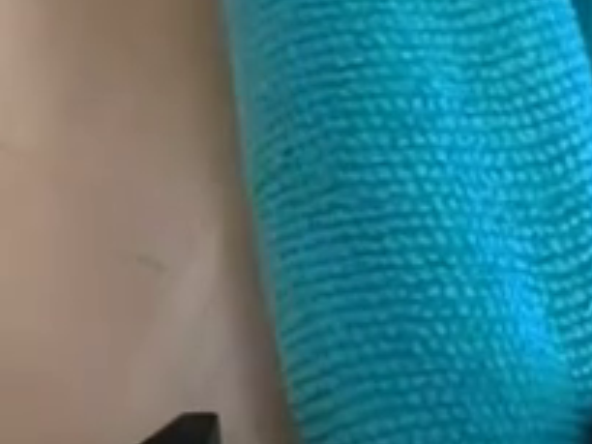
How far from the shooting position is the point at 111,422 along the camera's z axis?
109 millimetres

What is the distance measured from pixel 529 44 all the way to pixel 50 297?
64 mm

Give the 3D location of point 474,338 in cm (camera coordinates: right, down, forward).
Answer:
(1.9, 1.3, 10.0)

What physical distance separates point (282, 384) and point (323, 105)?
3.5 cm

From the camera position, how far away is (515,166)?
0.108 metres

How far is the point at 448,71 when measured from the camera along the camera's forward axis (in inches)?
4.29

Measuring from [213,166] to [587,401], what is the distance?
5.5 centimetres

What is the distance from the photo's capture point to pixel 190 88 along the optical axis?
0.412 ft

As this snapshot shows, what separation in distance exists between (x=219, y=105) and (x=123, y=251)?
0.078 feet

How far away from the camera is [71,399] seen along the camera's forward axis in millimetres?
109

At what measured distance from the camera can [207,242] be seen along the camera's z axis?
119 millimetres

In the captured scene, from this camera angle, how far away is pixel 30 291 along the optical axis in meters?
0.112

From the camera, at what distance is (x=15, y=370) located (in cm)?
10.8

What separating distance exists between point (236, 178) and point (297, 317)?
2.6cm

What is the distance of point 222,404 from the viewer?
0.113 meters

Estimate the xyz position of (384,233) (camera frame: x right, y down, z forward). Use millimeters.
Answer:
(10, 1, 103)

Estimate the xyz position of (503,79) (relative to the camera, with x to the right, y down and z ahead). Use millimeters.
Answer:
(24, -16, 110)
